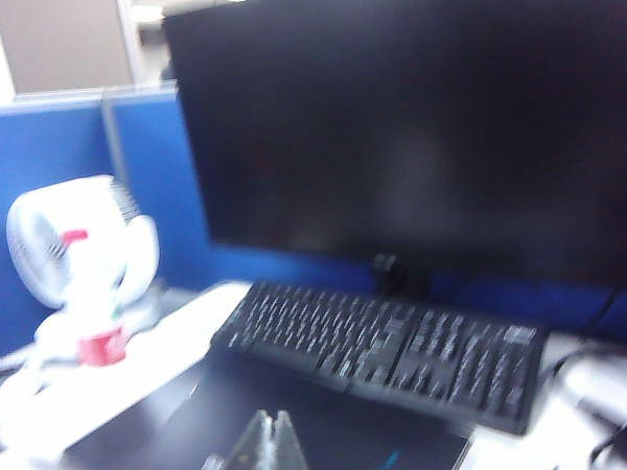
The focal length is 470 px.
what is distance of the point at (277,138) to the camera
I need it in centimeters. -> 63.6 cm
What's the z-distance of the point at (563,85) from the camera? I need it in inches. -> 17.7 in
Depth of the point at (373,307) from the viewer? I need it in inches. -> 26.6 in
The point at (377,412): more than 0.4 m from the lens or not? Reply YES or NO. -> YES
